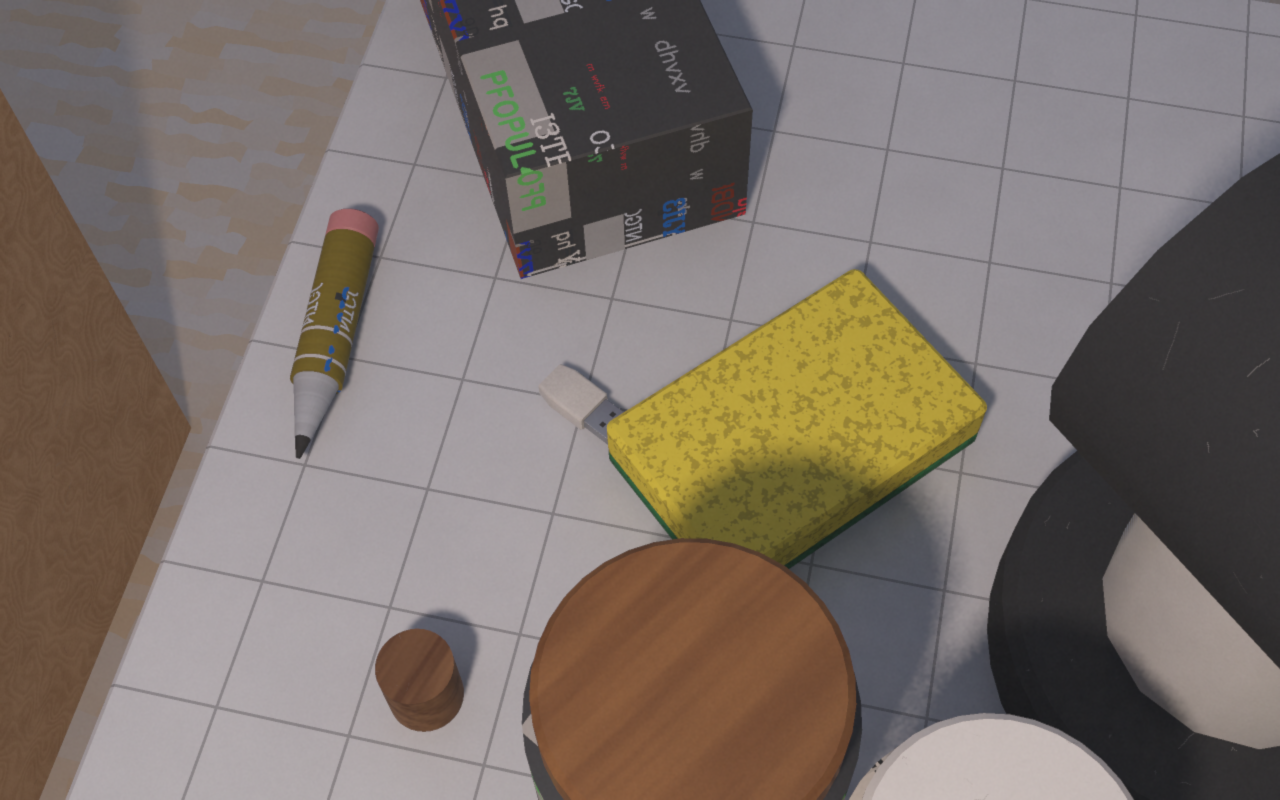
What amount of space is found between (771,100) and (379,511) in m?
0.230

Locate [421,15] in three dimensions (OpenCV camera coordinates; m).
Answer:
(-0.091, -0.160, 0.656)

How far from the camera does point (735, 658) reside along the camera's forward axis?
362 mm

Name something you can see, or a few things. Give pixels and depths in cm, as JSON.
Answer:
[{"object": "marker", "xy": [331, 319], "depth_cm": 56.2}, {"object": "sponge", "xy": [797, 426], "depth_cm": 53.0}]

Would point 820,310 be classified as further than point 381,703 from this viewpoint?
Yes

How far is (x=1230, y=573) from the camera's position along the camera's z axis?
1.216 feet

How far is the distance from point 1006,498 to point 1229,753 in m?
0.116

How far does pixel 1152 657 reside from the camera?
45.6cm

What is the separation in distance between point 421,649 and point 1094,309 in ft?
0.904

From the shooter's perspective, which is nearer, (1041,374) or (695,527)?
(695,527)

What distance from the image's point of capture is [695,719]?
1.164ft

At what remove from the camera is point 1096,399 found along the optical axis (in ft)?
1.264

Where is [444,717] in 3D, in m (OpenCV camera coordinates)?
(-0.062, 0.101, 0.501)

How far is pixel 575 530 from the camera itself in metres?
0.540

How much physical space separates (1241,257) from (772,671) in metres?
0.142

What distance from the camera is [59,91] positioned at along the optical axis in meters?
1.485

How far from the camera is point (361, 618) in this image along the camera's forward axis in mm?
525
